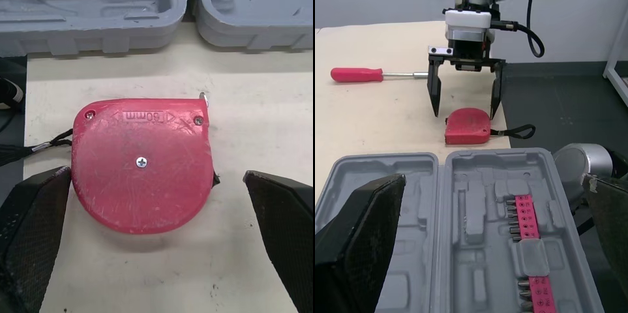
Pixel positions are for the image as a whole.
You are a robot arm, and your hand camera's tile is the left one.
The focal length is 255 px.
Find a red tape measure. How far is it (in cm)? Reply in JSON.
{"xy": [143, 169], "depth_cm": 9.3}
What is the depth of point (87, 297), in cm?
9.6
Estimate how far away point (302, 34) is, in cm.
12.4
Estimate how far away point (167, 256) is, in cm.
10.4
